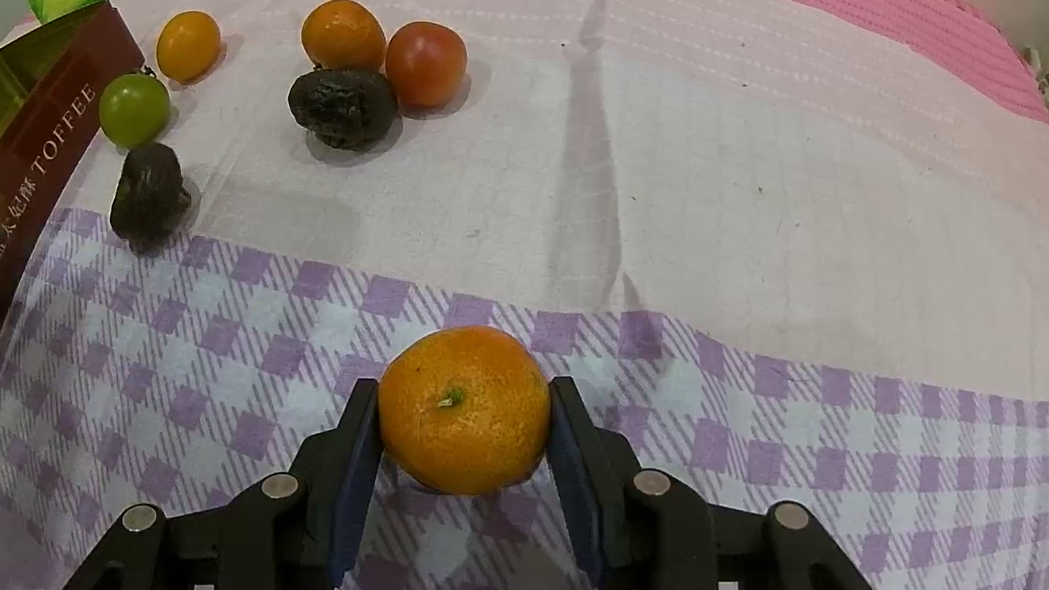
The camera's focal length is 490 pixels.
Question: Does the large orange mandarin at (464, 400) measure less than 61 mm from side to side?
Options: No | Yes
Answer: Yes

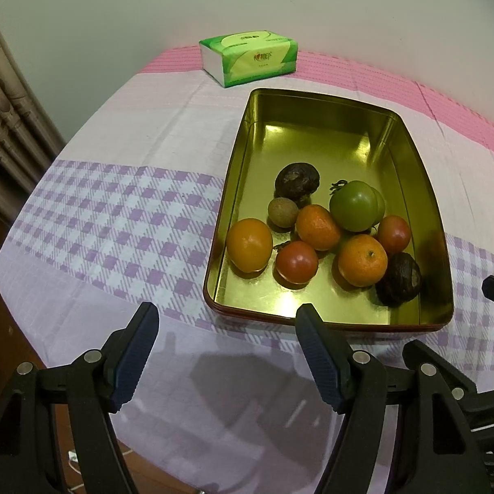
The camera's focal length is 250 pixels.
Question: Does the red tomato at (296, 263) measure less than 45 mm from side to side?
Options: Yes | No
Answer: Yes

